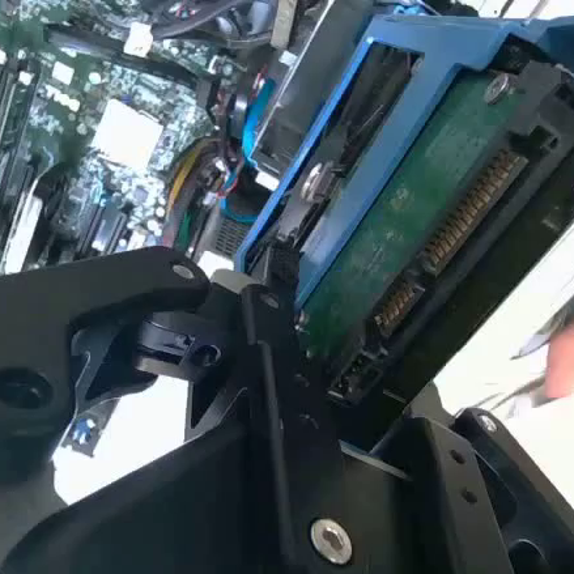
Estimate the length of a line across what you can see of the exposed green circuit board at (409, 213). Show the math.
Real size ≈ 6.7 cm
Edge pixels: (315, 353), (484, 102)
Apparent size = √((484 - 315)² + (353 - 102)²) = 303 px
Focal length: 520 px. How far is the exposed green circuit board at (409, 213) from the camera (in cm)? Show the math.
Distance = focal length · real size / apparent size = 520 · 6.7 / 303 = 11.5 cm
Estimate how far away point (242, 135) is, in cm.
34.6
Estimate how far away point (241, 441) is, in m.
0.080
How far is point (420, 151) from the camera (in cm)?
12.1
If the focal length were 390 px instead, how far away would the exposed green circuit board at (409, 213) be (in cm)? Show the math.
Distance = focal length · real size / apparent size = 390 · 6.7 / 303 = 8.6 cm
